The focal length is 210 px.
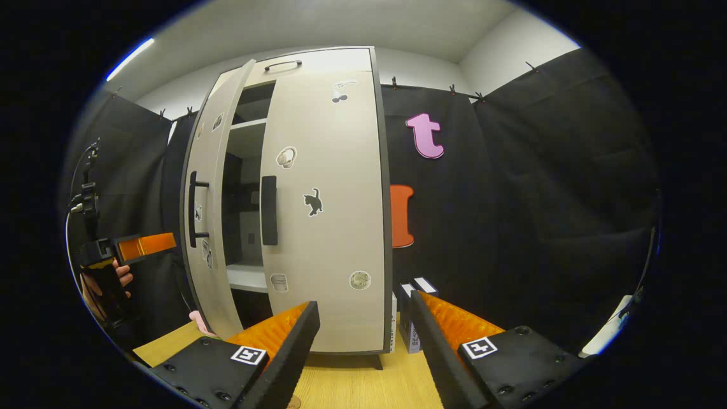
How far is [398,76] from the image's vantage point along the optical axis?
1.313 m

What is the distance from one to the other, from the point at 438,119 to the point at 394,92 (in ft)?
1.027

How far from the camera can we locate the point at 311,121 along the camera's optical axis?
1.348 feet

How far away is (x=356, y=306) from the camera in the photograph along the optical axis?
1.237 ft

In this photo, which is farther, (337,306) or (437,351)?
(337,306)

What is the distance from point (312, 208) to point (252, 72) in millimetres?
545

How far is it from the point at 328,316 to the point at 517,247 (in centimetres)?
94.0

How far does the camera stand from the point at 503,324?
73.5 cm

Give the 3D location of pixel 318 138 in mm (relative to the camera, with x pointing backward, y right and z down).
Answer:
(-406, -94, -160)

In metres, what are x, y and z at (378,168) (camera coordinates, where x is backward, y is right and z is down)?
(-0.403, 0.030, -0.083)

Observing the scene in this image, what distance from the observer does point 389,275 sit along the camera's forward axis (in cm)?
38.7

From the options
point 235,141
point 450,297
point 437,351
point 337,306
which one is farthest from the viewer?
point 450,297

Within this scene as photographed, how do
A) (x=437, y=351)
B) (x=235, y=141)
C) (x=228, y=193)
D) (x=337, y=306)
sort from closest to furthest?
(x=437, y=351), (x=337, y=306), (x=235, y=141), (x=228, y=193)

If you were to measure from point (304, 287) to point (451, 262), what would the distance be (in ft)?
2.583

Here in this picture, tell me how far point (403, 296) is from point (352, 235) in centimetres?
42.4

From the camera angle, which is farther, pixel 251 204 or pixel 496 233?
pixel 496 233

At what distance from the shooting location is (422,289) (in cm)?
56.9

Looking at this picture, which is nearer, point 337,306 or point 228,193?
point 337,306

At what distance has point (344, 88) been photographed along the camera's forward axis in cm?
42.3

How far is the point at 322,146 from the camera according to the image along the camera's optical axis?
404mm

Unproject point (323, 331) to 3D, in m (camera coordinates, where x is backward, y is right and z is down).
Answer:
(-0.368, -0.088, 0.323)

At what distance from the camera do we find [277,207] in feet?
1.280

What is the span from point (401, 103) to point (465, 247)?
0.939 metres
